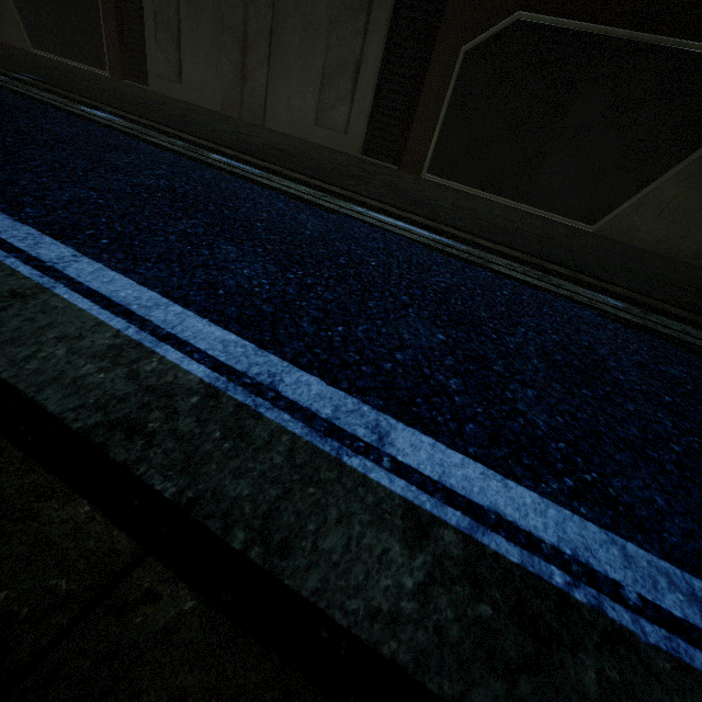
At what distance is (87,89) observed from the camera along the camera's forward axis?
747 cm

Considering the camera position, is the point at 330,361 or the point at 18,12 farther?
the point at 18,12

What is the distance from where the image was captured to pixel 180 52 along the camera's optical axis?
10320 millimetres

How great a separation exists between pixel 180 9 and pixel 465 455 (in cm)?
1406

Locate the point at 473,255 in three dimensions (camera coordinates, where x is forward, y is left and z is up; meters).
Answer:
(3.85, -1.34, 1.05)

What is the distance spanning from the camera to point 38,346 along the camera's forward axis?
1296mm

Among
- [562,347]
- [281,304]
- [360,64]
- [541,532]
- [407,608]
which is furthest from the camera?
[360,64]

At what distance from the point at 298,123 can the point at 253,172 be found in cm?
631

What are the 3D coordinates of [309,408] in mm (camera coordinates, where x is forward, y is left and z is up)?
(1344, 157, -220)

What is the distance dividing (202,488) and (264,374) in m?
0.53

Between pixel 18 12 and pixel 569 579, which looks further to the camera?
pixel 18 12

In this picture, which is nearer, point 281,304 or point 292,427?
point 292,427

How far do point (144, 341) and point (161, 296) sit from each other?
39cm

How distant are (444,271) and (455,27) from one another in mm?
7557

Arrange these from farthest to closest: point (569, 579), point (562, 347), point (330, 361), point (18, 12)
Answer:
1. point (18, 12)
2. point (562, 347)
3. point (330, 361)
4. point (569, 579)

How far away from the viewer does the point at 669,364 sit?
101 inches

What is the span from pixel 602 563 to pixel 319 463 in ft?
3.07

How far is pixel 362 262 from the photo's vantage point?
2.82 m

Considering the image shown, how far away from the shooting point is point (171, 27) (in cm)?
1009

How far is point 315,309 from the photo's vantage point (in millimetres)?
1993

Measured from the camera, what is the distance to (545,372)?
203 cm

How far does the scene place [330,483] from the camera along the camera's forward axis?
3.60 feet

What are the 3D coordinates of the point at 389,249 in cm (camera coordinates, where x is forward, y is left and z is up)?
(329, -36, 95)
